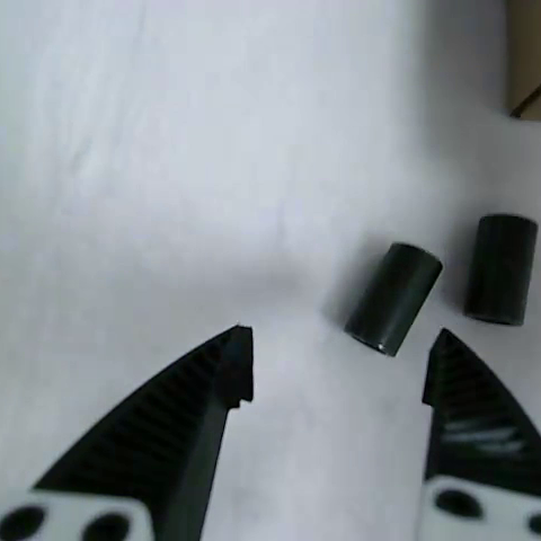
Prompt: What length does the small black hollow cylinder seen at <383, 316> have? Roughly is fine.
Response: 33 millimeters

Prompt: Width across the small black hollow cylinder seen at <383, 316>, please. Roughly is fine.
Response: 16 millimeters

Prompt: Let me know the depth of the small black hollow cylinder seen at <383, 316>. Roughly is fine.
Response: 150 millimeters

